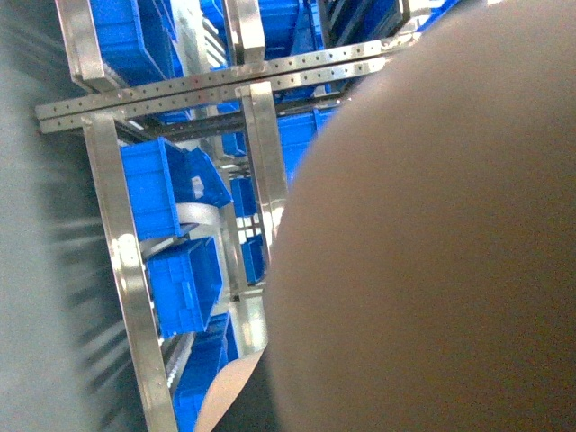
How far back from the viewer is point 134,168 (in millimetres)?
1281

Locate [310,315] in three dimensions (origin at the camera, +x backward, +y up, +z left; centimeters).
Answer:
(-6.6, -1.8, -0.3)

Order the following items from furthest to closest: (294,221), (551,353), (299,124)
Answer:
(299,124) → (294,221) → (551,353)

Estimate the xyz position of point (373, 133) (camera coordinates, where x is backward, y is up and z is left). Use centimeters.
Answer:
(-6.3, 1.5, -1.4)

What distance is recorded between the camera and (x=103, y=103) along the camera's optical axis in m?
1.37

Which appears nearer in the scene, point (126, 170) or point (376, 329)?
point (376, 329)

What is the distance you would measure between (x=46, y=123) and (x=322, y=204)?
1681mm

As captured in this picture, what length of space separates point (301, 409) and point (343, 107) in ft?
0.20

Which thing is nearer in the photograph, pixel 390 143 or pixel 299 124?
pixel 390 143

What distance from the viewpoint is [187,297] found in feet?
4.61

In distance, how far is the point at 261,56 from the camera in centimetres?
125.9

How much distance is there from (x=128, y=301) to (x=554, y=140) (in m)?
1.42

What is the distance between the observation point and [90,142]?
48.87 inches

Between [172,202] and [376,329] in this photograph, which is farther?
[172,202]

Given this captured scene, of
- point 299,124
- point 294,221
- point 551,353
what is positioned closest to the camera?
point 551,353

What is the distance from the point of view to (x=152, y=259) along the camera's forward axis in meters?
1.40

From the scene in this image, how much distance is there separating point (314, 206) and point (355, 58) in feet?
4.66

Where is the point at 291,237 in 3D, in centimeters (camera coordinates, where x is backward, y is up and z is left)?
(-7.4, -0.4, 0.1)

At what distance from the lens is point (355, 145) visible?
64 mm

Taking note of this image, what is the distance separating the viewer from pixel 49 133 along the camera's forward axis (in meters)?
1.49

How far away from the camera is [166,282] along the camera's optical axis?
4.580ft

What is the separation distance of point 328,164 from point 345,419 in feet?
0.15

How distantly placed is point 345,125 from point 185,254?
1.41m
